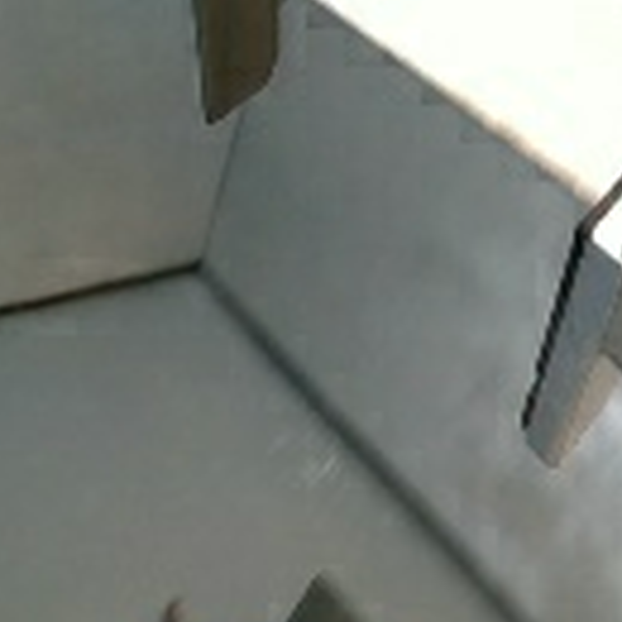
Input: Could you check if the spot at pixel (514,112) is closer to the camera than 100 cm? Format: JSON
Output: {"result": true}
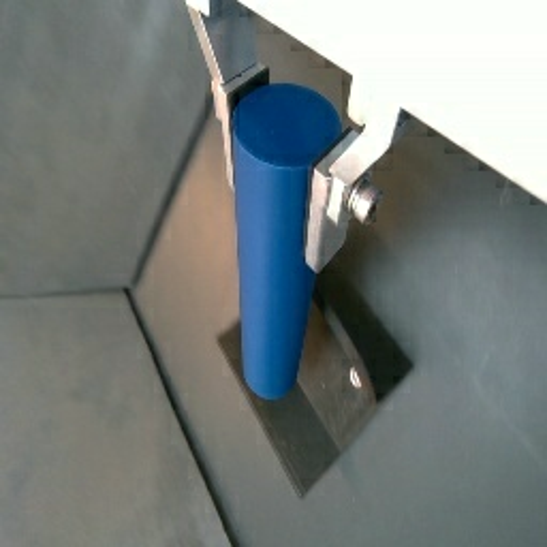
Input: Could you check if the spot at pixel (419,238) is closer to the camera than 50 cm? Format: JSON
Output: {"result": true}
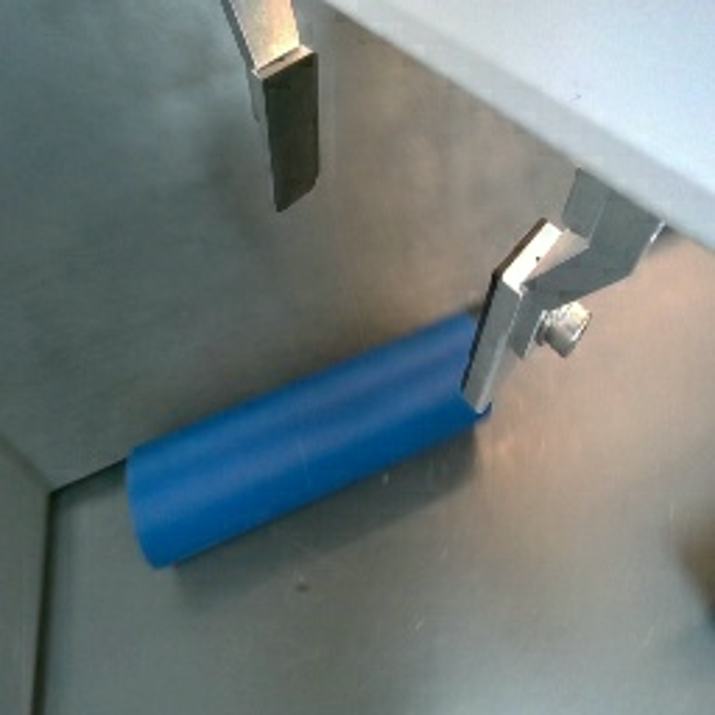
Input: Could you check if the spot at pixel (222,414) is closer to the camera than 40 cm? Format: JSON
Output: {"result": true}
